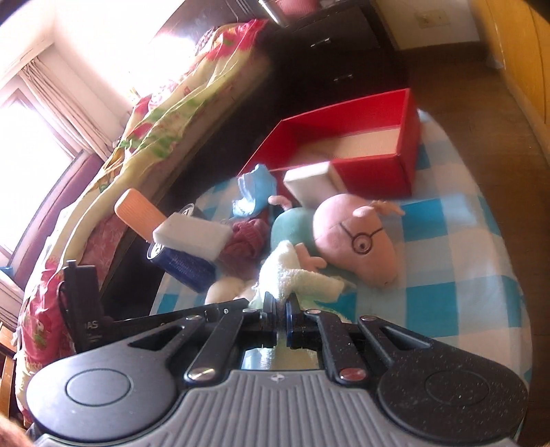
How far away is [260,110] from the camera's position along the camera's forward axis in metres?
0.970

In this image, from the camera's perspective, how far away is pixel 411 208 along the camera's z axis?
288 mm

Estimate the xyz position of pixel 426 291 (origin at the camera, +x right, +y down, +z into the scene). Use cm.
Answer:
(15.1, 5.2, 22.5)

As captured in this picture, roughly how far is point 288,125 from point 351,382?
1.749 feet

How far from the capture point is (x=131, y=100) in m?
2.020

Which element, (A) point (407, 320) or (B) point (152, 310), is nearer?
(A) point (407, 320)

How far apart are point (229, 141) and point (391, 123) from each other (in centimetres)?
62.5

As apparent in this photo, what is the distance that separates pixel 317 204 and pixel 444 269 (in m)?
0.170

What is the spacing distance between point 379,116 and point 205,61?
991mm

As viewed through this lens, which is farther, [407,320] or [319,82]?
[319,82]

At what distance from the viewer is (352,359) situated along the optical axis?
0.062 meters

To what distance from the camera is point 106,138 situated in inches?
89.33

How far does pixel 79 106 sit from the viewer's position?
6.427ft

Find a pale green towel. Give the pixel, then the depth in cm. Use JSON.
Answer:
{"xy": [295, 277], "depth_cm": 12.9}

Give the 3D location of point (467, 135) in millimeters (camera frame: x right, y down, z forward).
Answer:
(601, -331, 597)

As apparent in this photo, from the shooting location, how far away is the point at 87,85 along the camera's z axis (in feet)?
6.483

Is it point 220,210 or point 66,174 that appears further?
point 66,174

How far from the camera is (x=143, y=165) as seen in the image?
626mm

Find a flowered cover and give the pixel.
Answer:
(154,120)
